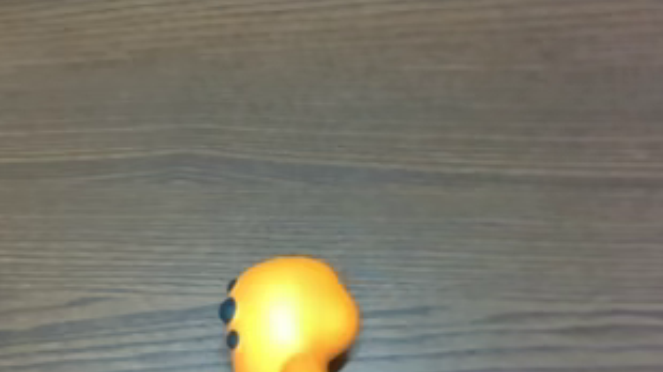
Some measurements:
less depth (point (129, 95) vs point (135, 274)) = point (135, 274)
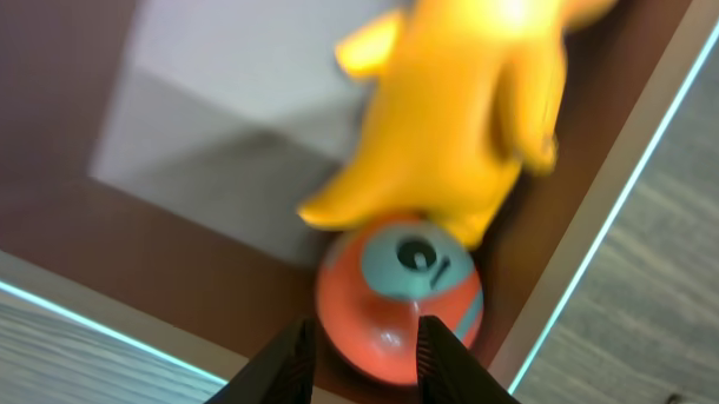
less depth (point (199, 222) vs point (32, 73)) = point (32, 73)
